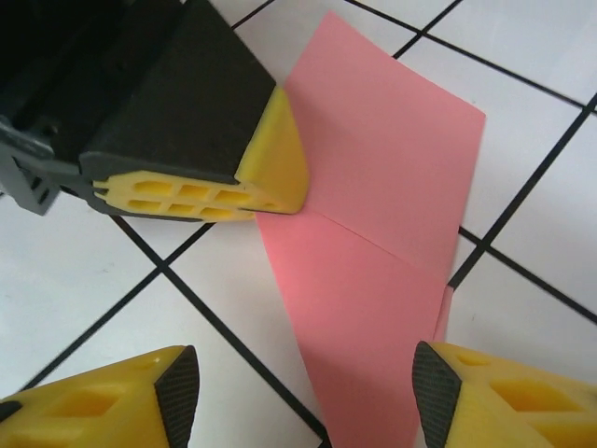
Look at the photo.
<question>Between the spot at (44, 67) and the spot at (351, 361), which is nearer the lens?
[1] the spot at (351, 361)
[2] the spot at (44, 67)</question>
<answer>2</answer>
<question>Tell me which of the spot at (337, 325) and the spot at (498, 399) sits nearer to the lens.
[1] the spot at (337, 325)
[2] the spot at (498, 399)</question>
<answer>2</answer>
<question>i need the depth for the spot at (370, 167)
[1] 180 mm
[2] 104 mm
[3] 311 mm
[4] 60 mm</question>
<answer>1</answer>
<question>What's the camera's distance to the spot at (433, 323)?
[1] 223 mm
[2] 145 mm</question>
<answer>2</answer>
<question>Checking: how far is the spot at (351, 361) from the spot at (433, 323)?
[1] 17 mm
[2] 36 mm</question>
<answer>2</answer>
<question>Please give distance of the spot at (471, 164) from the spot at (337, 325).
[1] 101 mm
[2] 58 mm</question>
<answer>1</answer>
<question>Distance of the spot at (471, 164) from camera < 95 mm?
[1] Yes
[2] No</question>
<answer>2</answer>
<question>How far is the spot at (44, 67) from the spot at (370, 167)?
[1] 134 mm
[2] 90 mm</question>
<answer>1</answer>
